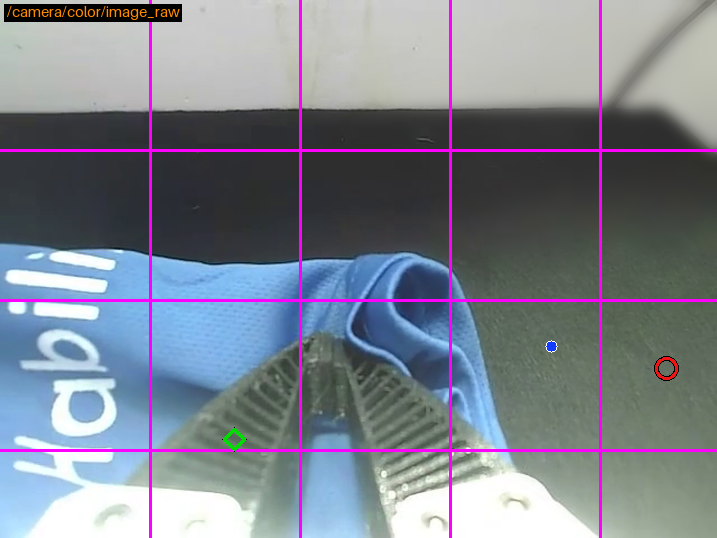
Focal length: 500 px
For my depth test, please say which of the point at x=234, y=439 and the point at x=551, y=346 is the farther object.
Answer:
the point at x=551, y=346
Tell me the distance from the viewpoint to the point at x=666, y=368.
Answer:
approx. 7.7 inches
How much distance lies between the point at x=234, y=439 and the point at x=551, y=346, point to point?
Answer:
approx. 5.3 inches
